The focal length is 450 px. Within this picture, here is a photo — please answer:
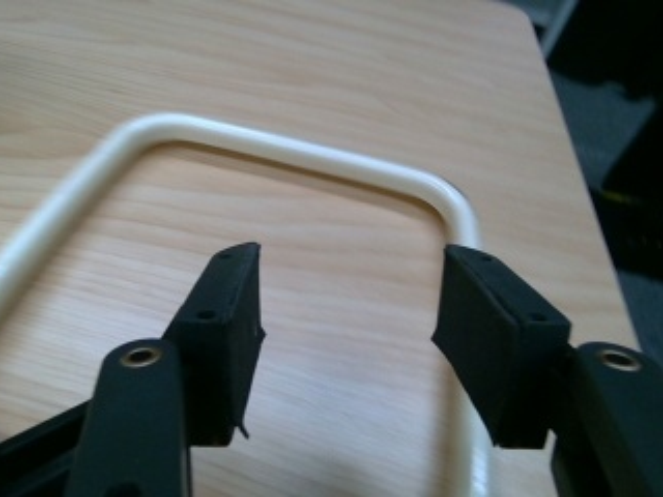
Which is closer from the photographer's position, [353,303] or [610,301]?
[353,303]

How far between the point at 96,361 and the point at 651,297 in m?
1.319

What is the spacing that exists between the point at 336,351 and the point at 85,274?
9.4 centimetres

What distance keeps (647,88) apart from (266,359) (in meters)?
2.186

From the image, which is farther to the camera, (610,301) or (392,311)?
(610,301)

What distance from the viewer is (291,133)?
0.234 metres

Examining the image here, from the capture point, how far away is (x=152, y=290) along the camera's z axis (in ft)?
0.518

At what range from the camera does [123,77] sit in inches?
9.58

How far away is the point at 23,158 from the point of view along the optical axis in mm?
190

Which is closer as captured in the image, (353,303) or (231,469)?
(231,469)

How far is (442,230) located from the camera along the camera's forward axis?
20.5cm

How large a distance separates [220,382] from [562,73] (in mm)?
2158

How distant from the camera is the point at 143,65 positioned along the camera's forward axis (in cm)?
25.5

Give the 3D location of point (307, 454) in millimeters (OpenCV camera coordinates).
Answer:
(-7, 60, 131)

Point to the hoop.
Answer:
(289,145)

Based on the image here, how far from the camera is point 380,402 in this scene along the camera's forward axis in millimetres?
146

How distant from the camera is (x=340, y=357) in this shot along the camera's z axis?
15.4 centimetres

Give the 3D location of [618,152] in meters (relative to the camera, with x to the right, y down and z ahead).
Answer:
(0.980, -0.330, 1.574)
